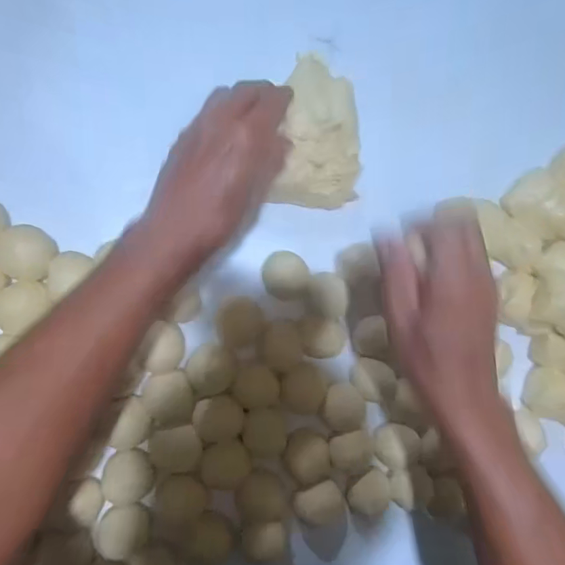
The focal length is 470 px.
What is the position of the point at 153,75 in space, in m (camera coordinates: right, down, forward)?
(-0.146, -0.234, 0.528)

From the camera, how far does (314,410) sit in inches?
18.68

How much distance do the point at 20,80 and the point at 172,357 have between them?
12.10 inches

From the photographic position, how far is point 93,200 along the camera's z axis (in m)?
0.502

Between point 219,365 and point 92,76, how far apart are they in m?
0.330

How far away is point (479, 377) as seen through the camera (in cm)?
30.4

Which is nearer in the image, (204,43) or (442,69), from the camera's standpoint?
(204,43)

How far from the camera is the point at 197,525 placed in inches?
18.00

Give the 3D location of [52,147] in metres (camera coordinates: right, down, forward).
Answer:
(-0.235, -0.138, 0.478)

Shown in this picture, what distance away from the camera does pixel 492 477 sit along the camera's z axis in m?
0.303

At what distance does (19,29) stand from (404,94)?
570 millimetres

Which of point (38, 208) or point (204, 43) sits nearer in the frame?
point (38, 208)

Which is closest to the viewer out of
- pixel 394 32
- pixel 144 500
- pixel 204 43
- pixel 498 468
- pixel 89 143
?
pixel 498 468

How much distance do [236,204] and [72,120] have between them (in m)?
0.266

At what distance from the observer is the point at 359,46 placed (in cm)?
73.1

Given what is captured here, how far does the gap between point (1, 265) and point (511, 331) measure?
54.0 centimetres

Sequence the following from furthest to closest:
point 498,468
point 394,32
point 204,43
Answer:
point 394,32, point 204,43, point 498,468

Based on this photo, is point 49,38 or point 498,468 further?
point 49,38

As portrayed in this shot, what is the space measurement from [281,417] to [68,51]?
428mm

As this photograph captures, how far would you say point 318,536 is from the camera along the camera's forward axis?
49.1cm

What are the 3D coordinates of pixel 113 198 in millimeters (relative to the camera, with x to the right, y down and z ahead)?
(-186, -92, 513)

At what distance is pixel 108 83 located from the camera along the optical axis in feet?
1.646

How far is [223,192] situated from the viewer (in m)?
0.320
